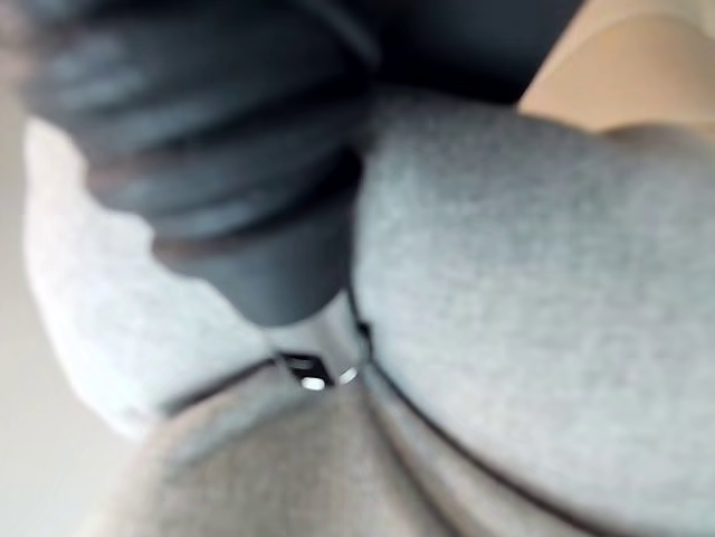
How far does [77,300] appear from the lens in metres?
0.095

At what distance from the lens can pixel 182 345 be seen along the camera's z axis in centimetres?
8.7

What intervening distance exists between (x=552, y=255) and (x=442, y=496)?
0.185 feet

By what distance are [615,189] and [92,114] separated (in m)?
0.099

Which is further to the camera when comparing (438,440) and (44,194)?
(44,194)

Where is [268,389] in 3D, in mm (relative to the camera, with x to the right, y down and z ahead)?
(-21, 29, 88)

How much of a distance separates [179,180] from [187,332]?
42 mm

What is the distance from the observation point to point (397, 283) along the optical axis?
2.88 inches

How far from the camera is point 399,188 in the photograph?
0.232 feet

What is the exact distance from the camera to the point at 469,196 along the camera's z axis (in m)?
0.068

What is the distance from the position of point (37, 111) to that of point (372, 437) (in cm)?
9.6

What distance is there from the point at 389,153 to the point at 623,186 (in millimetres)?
46

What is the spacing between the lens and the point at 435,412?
2.92 inches

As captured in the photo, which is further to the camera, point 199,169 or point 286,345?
point 286,345

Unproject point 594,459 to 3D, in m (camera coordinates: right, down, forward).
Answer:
(0.047, 0.034, 0.063)

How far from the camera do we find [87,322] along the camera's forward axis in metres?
0.095

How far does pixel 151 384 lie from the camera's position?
0.289 ft

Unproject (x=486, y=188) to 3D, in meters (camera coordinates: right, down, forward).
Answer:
(0.028, -0.019, 0.068)

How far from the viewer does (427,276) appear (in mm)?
70

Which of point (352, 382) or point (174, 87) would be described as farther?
point (352, 382)

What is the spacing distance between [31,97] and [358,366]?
0.086 meters
